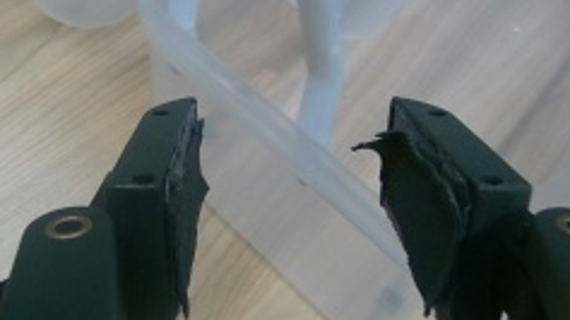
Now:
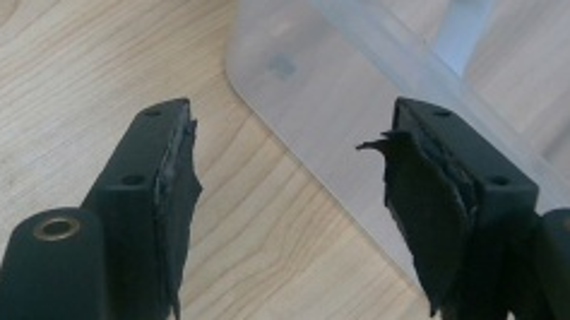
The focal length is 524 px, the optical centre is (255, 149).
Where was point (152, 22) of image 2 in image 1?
[84, 100]
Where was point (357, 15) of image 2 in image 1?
[231, 93]
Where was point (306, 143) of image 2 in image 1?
[228, 204]
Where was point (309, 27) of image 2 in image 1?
[206, 102]
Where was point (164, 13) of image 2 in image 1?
[95, 90]
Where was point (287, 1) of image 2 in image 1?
[185, 79]
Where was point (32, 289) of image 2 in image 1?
on the gripper
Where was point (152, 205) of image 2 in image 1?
on the gripper
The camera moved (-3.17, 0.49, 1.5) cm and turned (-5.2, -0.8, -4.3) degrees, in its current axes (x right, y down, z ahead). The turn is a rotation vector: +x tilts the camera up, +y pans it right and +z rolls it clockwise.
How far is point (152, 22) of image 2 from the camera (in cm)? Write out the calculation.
Same point in image 1: (84, 100)
Lens distortion: small
Corrected for the turn = (84, 100) rotated by (5.2, 0.8, 4.3) degrees = (96, 39)
Parallax in x = 96 - 152 = -56 px
Pixels from centre = 96 - 255 = -159 px
Depth = (focal length * move right - pixels from centre * move ahead) / parallax = (524 * (-3.17) - (-159) * 1.5) / (-56) = (-1661.08 - (-238.5)) / (-56) = -1422.58 / (-56) = 25.4 cm
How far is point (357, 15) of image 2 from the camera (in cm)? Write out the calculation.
Same point in image 1: (231, 93)
Lens distortion: small
Corrected for the turn = (231, 93) rotated by (5.2, 0.8, 4.3) degrees = (244, 43)
Parallax in x = 244 - 357 = -113 px
Pixels from centre = 244 - 255 = -11 px
Depth = (focal length * move right - pixels from centre * move ahead) / parallax = (524 * (-3.17) - (-11) * 1.5) / (-113) = (-1661.08 - (-16.5)) / (-113) = -1644.58 / (-113) = 14.6 cm
